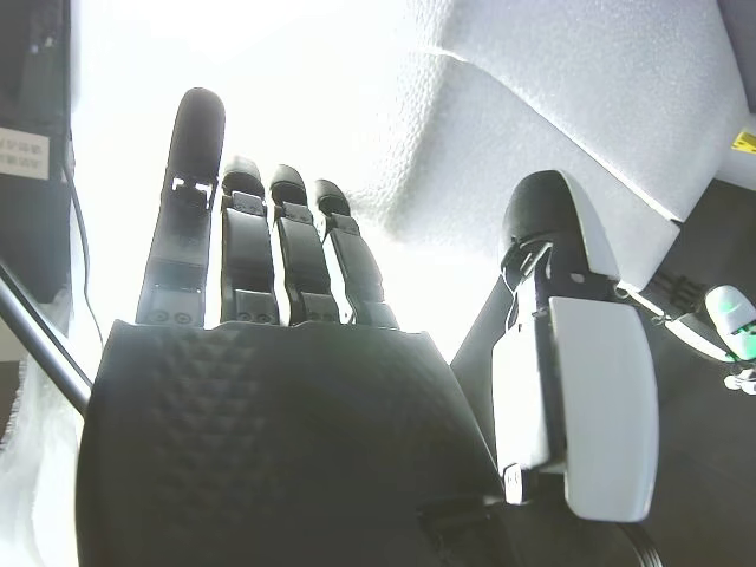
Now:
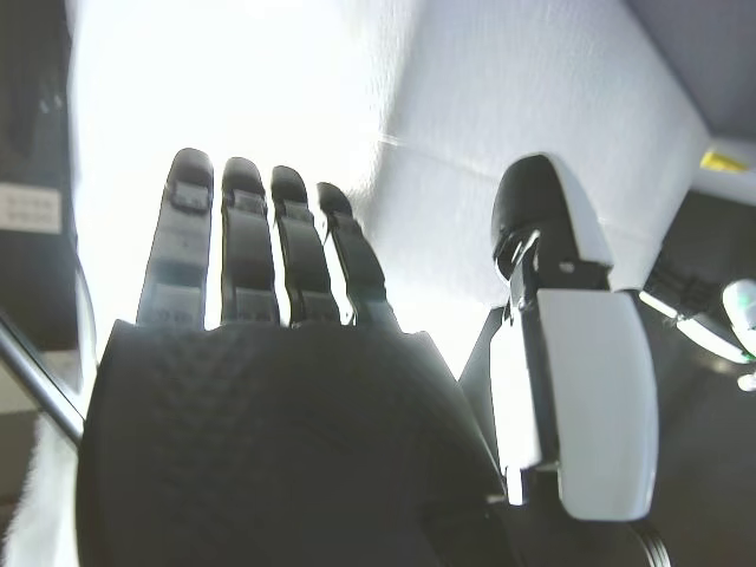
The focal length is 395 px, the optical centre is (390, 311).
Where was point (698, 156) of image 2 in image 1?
[732, 134]
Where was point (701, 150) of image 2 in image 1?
[736, 128]
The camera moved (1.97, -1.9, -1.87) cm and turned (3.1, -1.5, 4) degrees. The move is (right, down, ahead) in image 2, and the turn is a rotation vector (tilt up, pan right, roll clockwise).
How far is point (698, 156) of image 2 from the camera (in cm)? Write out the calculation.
Match in image 1: (732, 134)
Lens distortion: too large to triangulate
Estimated depth ≈ 41.2 cm
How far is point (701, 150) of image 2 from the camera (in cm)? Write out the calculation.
Match in image 1: (736, 128)
Lens distortion: too large to triangulate
Estimated depth ≈ 41.0 cm
